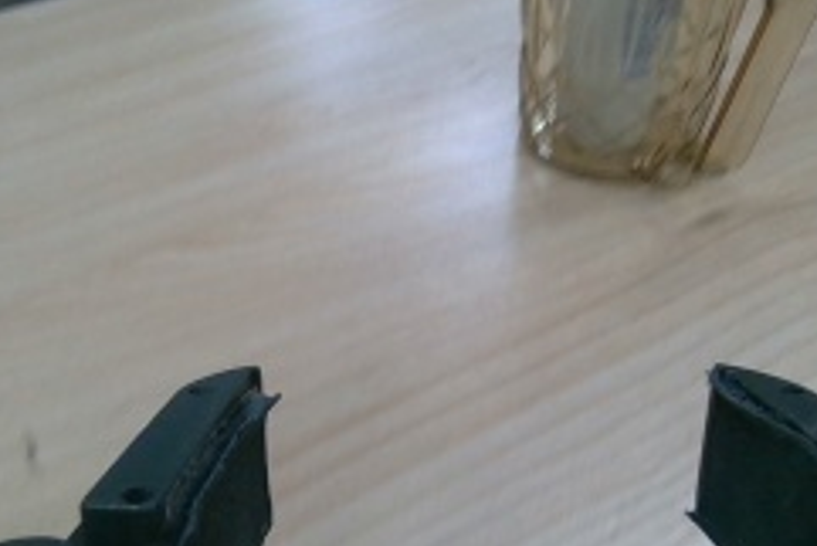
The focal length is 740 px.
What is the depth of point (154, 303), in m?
0.24
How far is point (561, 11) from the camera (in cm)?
23.8
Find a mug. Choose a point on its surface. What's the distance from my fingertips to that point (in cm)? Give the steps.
Where the fingertips would meet: at (469, 425), depth ≈ 11.4 cm
Mug: at (639, 72), depth ≈ 23.9 cm
Forward = object depth − fingertip depth = 23.9 − 11.4 = 12.5 cm
Right of the fingertips ≈ 6.6 cm
Down from the fingertips ≈ -10.7 cm
Total distance = √(forward² + right² + down²) = √(12.5² + 6.6² + (-10.7)²) = 17.7 cm
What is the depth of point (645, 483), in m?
0.19
